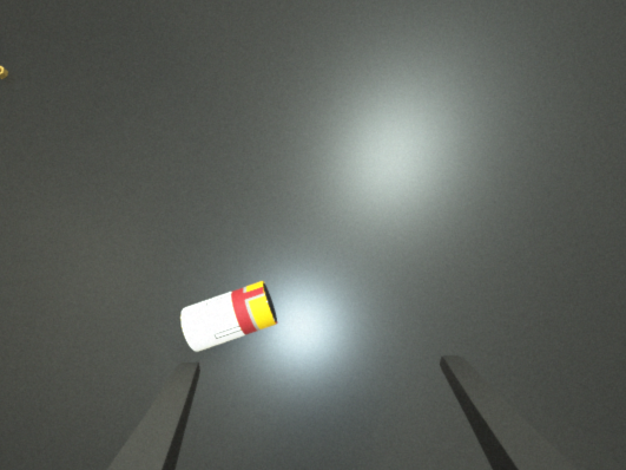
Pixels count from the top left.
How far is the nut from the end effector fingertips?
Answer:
42.3 cm, roughly.
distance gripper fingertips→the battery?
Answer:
Distance is 14.0 cm.
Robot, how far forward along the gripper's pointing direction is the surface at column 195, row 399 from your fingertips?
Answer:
10.3 cm from the fingertips.
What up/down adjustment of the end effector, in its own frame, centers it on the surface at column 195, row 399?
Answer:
It's 13.6 cm down.
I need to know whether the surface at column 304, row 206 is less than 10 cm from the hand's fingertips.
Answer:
no
